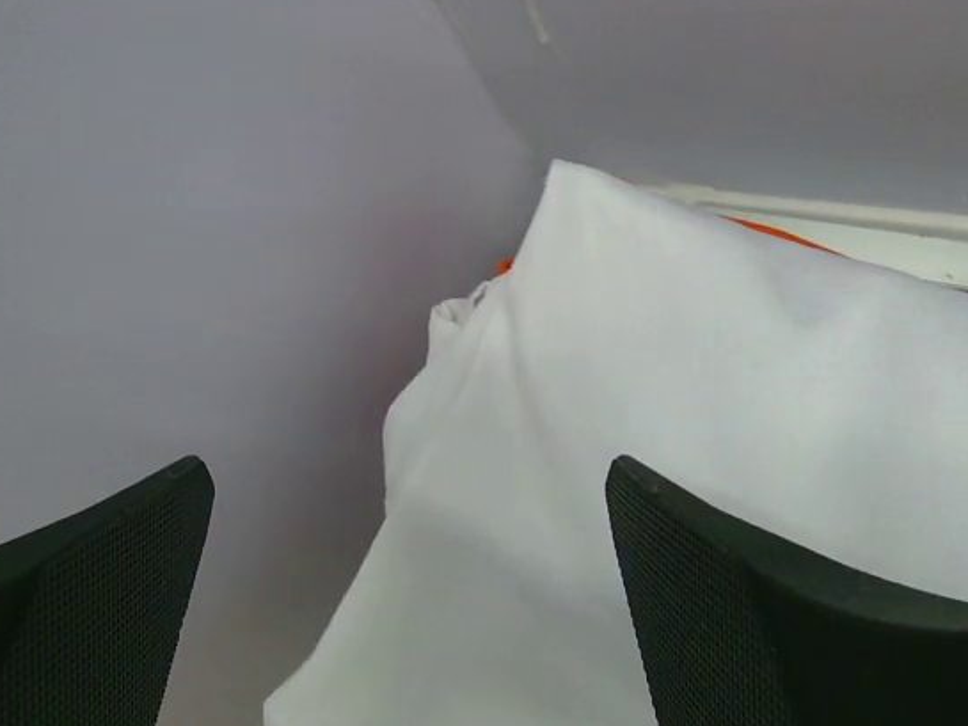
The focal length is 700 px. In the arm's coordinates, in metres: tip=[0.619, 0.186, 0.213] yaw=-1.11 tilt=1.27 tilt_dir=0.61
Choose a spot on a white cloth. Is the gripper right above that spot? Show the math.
White cloth: pixel (814, 389)
Going straight down, the gripper lands at: (520, 524)
Error right in the image ≈ 0.086 m
Error up in the image ≈ 0.030 m
Image right, in the arm's axes = (cos(yaw), sin(yaw)) = (cos(-1.11), sin(-1.11)) = (0.445, -0.896)
Image up, in the arm's axes = (-sin(yaw), cos(yaw)) = (0.896, 0.445)
Move = error right × image right + error up × image up = 0.086 × (0.445, -0.896) + 0.030 × (0.896, 0.445) = (0.065, -0.064) m
Target = tip + move = (0.619, 0.186) + (0.065, -0.064) = (0.684, 0.122) m
Distance to move = √(0.065² + (-0.064)²) = 0.091 m
Lined up (within 0.02 m)? 0.091 ≥ 0.02, so no
